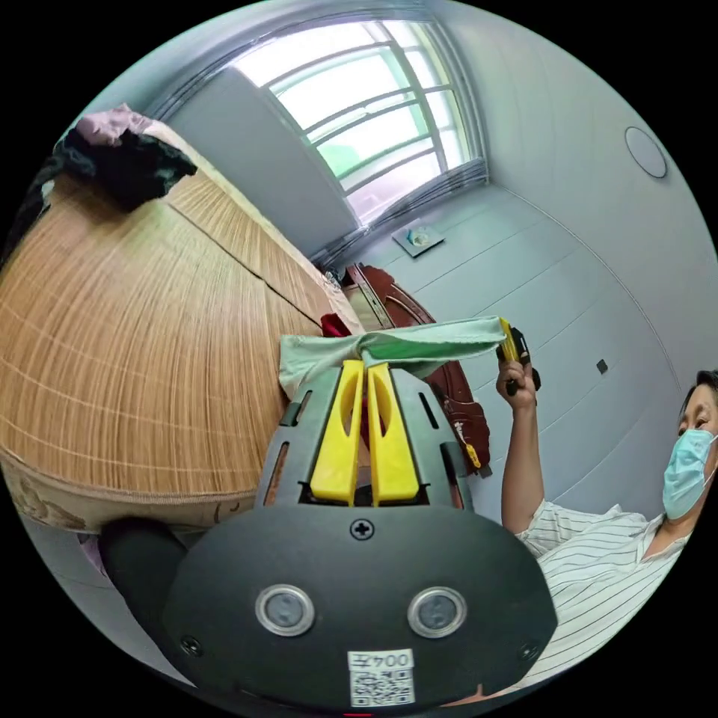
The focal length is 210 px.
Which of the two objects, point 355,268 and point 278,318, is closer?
point 278,318

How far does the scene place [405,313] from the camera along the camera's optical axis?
2.149 meters

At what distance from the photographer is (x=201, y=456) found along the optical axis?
0.874ft

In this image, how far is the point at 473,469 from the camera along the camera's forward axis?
4.448ft

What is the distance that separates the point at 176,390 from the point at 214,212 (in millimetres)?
889

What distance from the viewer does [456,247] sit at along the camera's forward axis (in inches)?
87.28

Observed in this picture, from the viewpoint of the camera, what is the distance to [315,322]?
115.0 cm

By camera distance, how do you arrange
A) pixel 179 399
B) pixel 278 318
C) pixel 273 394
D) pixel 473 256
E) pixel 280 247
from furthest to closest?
pixel 473 256 → pixel 280 247 → pixel 278 318 → pixel 273 394 → pixel 179 399

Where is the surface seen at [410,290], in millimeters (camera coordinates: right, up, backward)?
(574, 859, -2308)

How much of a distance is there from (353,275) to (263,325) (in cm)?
201.8

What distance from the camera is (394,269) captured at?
2.484 meters

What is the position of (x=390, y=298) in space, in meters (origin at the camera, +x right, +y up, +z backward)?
(0.339, 0.750, -2.279)

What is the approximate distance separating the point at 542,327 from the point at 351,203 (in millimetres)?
2696

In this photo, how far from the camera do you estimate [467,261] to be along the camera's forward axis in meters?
2.109

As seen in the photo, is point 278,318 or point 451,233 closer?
point 278,318

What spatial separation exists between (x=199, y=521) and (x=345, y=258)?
3.106 m

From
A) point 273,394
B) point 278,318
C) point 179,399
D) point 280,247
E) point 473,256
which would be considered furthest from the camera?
point 473,256

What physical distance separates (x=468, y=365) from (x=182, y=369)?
78.94 inches

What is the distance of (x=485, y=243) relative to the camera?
6.786 ft

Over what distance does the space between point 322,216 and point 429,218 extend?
152.0 centimetres

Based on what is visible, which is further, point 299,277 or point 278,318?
point 299,277

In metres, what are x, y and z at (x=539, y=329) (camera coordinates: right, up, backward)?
(1.724, 0.343, -1.581)

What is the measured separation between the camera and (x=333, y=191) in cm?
198.5
